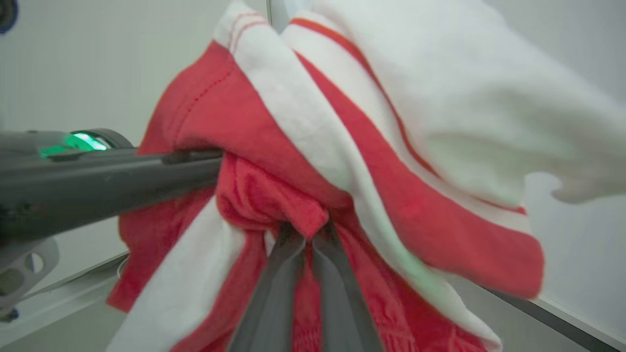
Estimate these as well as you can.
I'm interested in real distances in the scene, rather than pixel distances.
| the point at <569, 59>–the point at <116, 114> distance | 82.3 cm |
| distance camera to the point at <116, 114> | 47.3 cm |
| the point at <490, 305> distance from lens | 55.4 cm |
